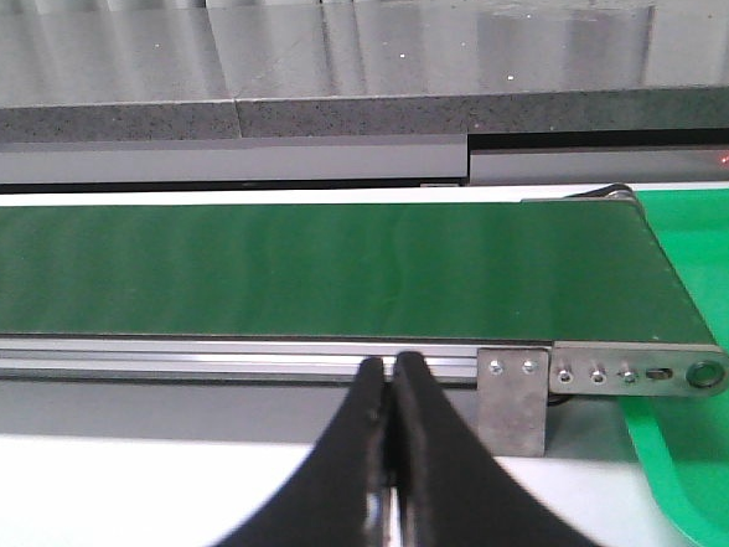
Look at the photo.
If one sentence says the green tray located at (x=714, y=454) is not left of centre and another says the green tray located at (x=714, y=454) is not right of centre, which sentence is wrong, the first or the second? The second.
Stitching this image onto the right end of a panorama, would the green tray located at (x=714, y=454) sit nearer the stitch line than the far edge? No.
